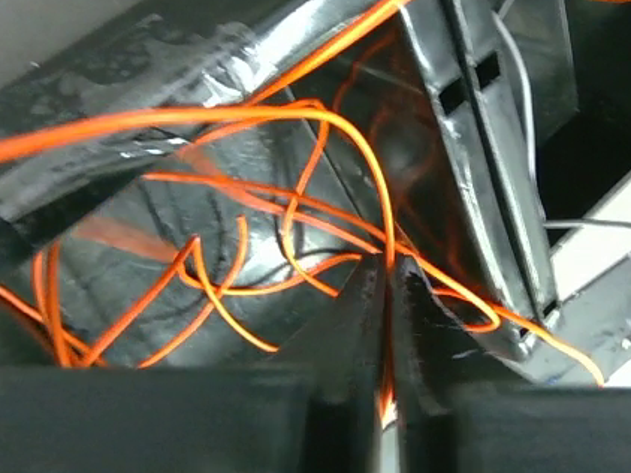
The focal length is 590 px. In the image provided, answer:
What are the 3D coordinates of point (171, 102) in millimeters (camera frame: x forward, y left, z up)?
(86, 21, 20)

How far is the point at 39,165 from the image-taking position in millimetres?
83

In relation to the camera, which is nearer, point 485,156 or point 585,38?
point 485,156

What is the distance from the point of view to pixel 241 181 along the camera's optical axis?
18.8 centimetres

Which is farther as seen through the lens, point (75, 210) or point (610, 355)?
point (610, 355)

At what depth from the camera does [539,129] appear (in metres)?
0.254

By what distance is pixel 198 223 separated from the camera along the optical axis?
0.188 metres

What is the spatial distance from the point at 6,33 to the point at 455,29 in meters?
0.104

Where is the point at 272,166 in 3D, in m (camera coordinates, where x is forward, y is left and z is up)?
(0.191, 0.013, 0.023)

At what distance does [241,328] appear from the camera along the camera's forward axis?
21.6 cm

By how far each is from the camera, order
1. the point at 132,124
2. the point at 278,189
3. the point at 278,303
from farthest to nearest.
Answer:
the point at 278,303
the point at 278,189
the point at 132,124

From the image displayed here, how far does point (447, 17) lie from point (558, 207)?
0.525 feet

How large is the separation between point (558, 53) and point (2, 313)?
22.4cm

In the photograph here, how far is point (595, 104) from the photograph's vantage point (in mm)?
251

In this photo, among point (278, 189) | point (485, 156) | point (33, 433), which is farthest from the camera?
point (278, 189)

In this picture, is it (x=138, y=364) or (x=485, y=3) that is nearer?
(x=485, y=3)

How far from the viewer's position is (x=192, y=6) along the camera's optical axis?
0.383ft

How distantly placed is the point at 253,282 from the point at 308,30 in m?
0.130

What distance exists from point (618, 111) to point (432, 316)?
19.7 cm

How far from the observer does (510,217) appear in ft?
0.466

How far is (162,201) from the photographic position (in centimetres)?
17.8

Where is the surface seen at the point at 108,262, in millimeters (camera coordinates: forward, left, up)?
(179, 60, -7)

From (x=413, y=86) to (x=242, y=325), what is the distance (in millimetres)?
128
